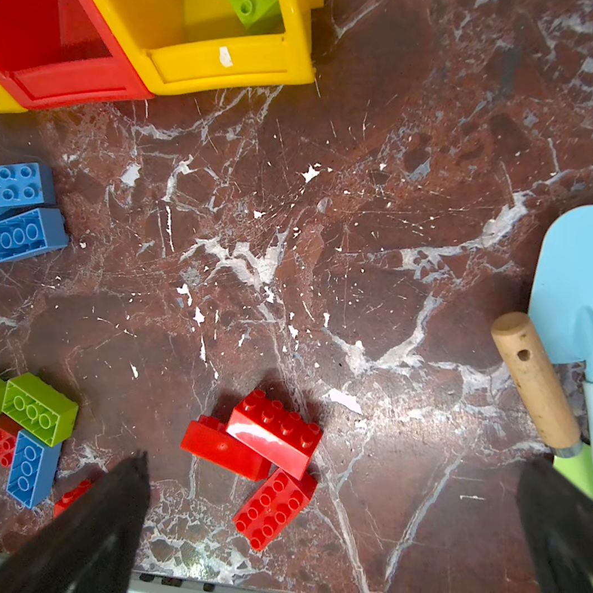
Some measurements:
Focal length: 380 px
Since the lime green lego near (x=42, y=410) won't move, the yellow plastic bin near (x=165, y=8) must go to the left in the image to meet it.
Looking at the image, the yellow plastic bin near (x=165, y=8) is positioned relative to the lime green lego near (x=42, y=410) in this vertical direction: up.
